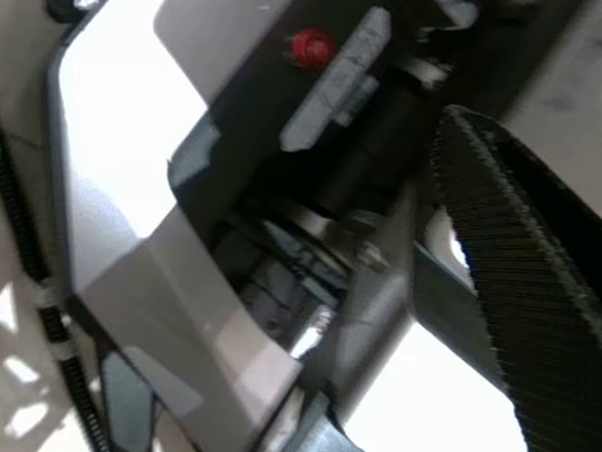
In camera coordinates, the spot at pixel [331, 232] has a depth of 51.6 centimeters.
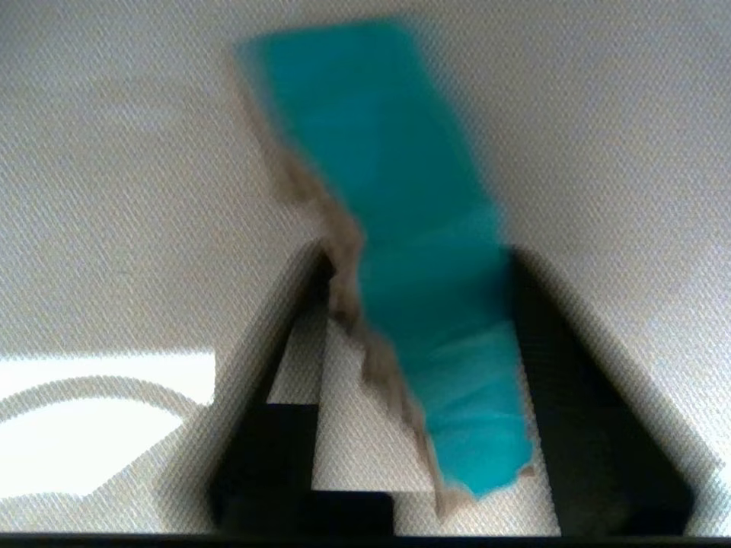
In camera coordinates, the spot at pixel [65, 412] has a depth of 14.4 centimeters.
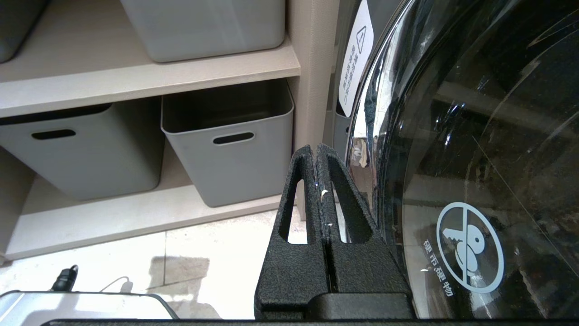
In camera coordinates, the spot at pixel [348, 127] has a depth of 28.6 centimeters.
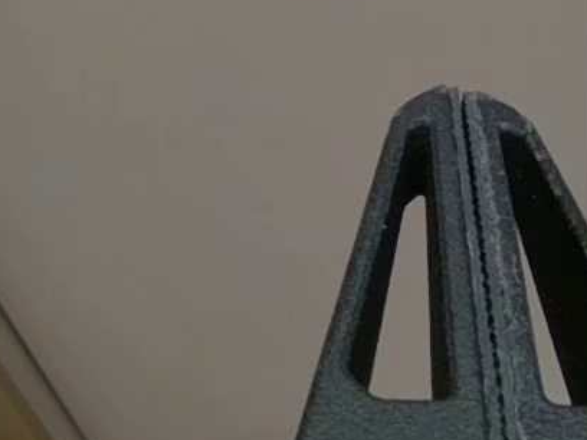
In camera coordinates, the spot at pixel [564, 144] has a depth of 53.7 centimeters.
